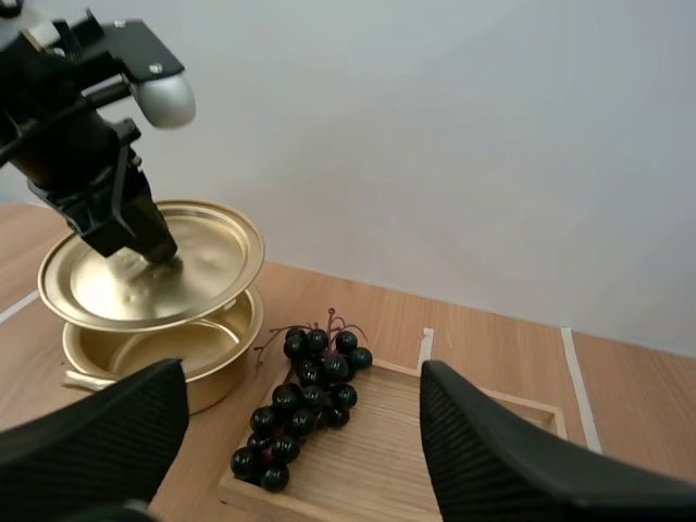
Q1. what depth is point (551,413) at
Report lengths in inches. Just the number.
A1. 15.0

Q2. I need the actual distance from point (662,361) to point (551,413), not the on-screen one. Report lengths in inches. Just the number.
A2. 8.0

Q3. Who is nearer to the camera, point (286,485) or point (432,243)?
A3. point (286,485)

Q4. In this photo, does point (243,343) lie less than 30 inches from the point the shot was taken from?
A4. yes

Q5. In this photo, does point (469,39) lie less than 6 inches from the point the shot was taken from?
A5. no

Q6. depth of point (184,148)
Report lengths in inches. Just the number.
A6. 20.1

